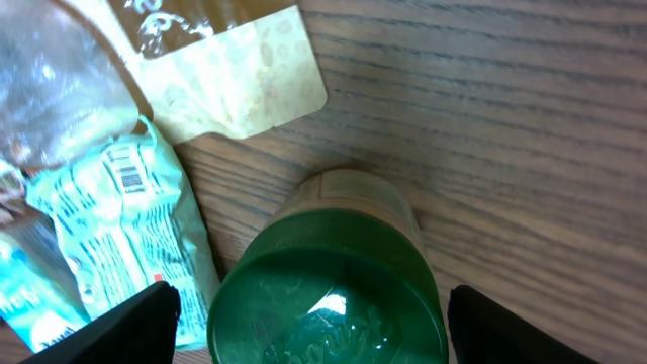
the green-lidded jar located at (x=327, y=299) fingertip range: 2 centimetres
